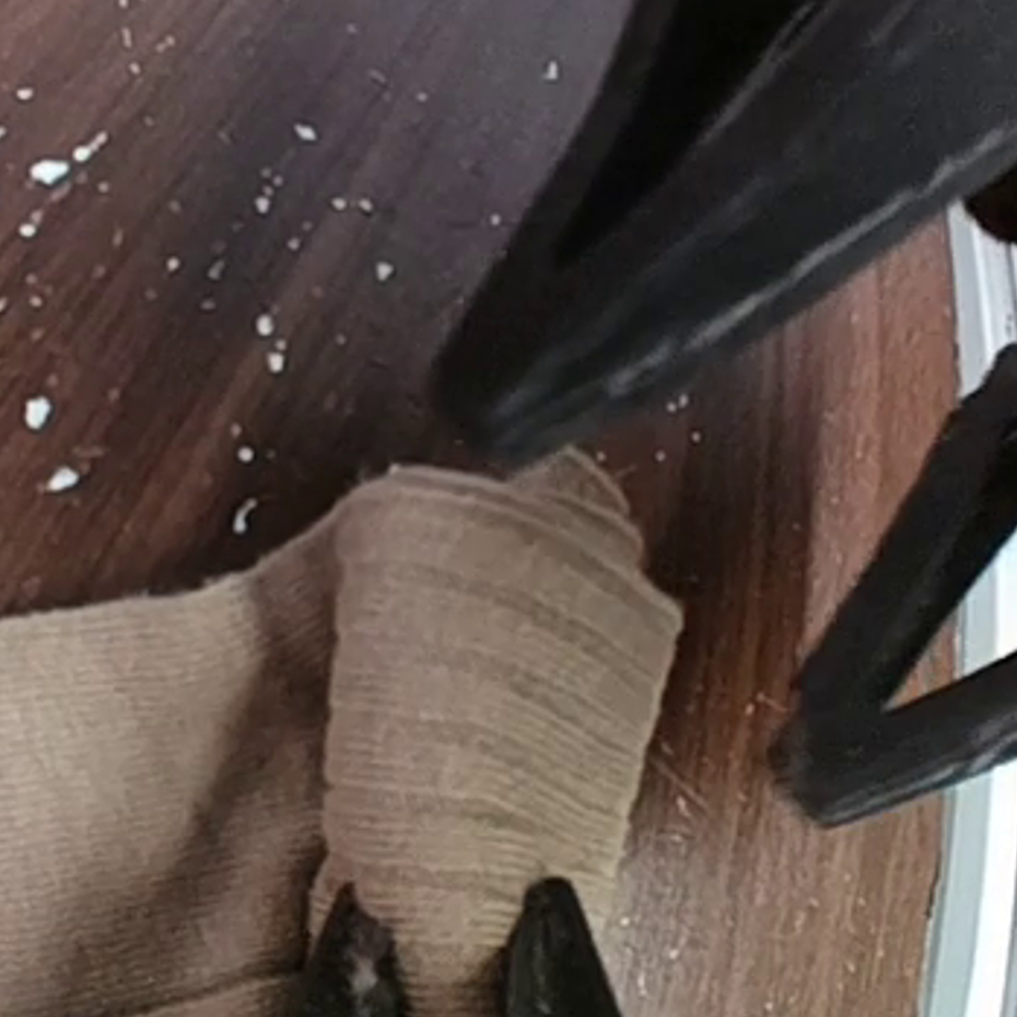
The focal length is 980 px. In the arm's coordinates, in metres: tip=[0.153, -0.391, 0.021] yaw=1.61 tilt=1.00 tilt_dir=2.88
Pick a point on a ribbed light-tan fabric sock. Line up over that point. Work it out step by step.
Ribbed light-tan fabric sock: at (4, 858)
Going straight down, the gripper lands at: (452, 922)
Offset right in the picture ≈ -0.046 m
Offset up in the picture ≈ 0.003 m
Picture right, in the arm's axes = (cos(yaw), sin(yaw)) = (cos(1.61), sin(1.61)) = (-0.039, 0.999)
Picture up, in the arm's axes = (-sin(yaw), cos(yaw)) = (-0.999, -0.039)
Move = offset right * picture right + offset up * picture up = -0.046 * (-0.039, 0.999) + 0.003 * (-0.999, -0.039) = (-0.001, -0.046) m
Goal = tip + move = (0.153, -0.391) + (-0.001, -0.046) = (0.152, -0.437) m
Length of the move = sqrt((-0.001)^2 + (-0.046)^2) = 0.046 m
Lined up to begin with (within 0.02 m)? 0.046 >= 0.02, so no
